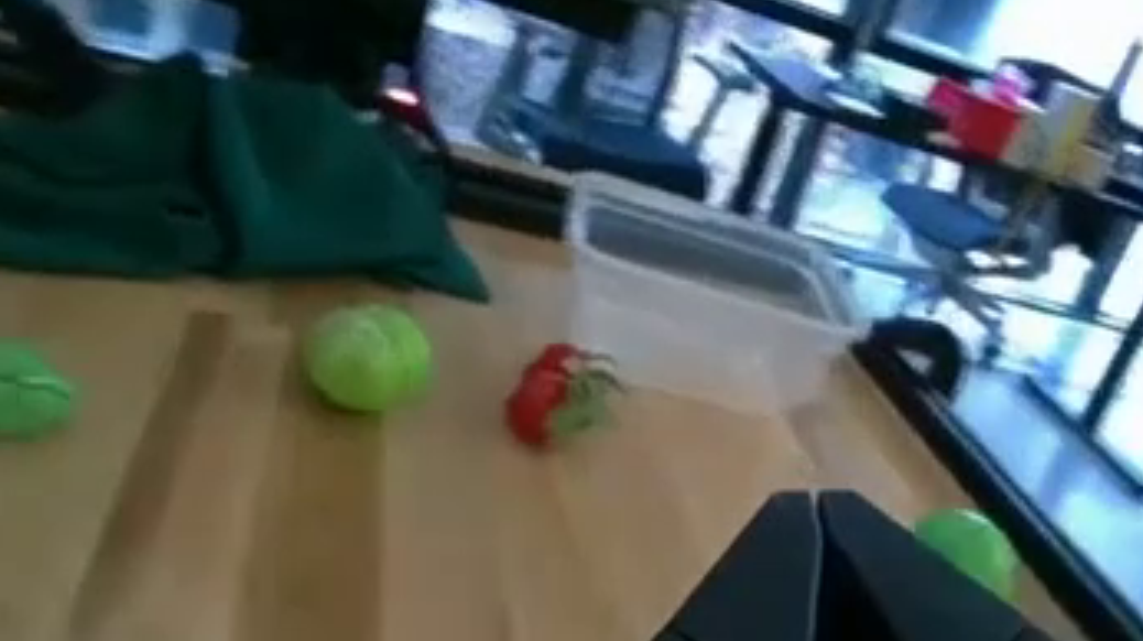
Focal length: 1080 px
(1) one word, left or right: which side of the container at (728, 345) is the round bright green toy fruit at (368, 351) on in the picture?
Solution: Left
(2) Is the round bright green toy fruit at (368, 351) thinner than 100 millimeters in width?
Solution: Yes
